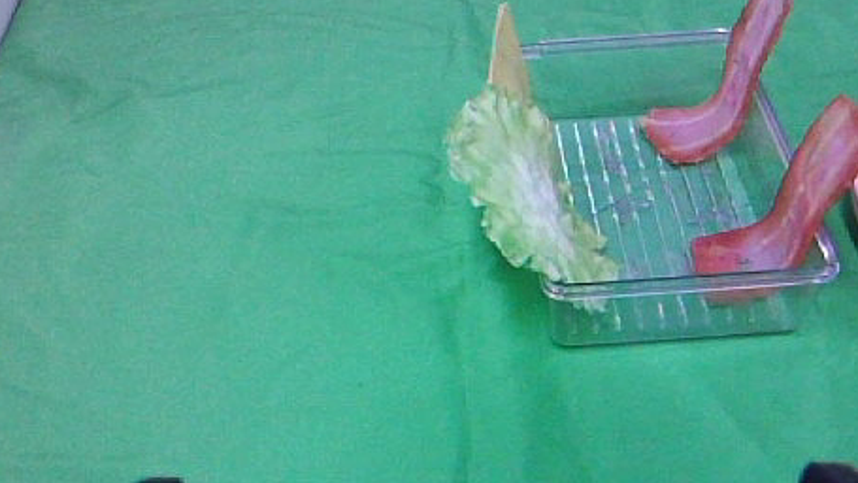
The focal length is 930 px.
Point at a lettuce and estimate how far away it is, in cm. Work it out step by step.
Location: (502, 148)
Edge pixels: (477, 96), (562, 279)
Span in pixels = √((562 - 477)² + (279 - 96)²) = 202 px
True span ≈ 9.7 cm
Distance from the camera = focal length · true span / span in pixels = 930 · 9.7 / 202 = 44.7 cm
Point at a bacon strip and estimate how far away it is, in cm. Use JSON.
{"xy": [834, 153], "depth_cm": 42.1}
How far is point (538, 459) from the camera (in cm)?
40.9
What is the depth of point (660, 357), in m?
0.443
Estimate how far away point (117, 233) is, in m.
0.506
